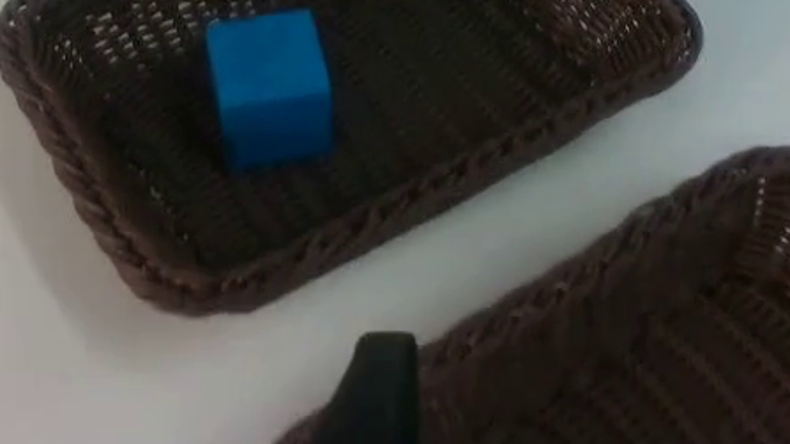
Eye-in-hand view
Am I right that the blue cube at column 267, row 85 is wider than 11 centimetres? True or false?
false
